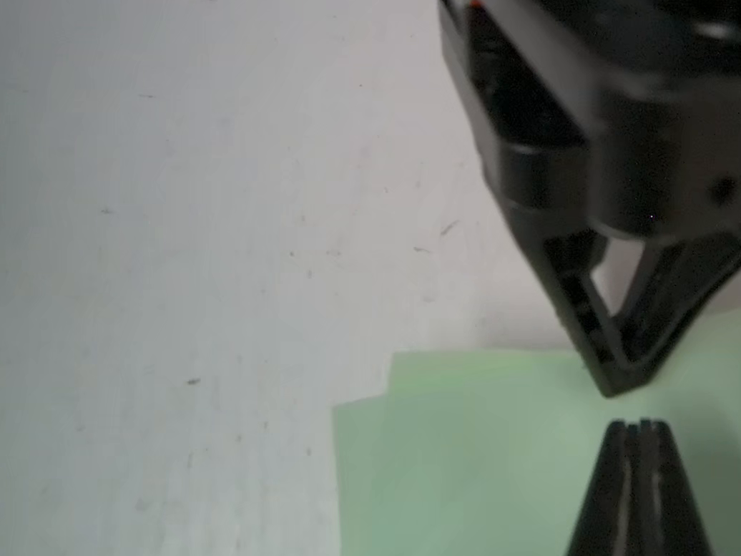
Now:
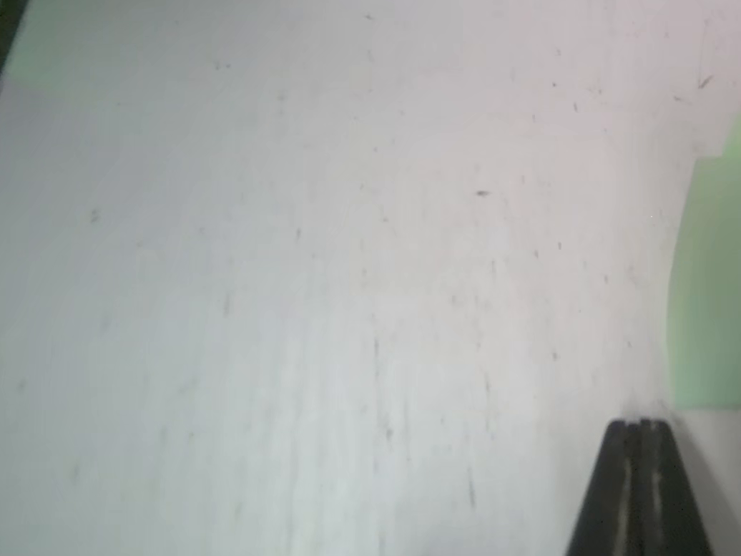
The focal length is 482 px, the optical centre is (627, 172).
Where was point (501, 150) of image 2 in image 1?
[224, 331]
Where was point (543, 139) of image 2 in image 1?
[271, 312]
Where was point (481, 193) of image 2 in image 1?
[194, 380]
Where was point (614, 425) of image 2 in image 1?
on the gripper
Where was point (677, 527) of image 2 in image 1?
on the gripper
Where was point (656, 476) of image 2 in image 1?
on the gripper
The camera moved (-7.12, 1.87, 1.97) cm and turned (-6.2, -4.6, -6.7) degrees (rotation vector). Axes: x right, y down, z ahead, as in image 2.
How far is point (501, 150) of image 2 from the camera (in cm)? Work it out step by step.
In image 1: (224, 331)
Lens distortion: small, but non-square pixels can throw off triangulation
Depth ≈ 12.5 cm
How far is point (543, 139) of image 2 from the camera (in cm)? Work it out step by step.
In image 1: (271, 312)
Lens distortion: small, but non-square pixels can throw off triangulation
Depth ≈ 12.8 cm
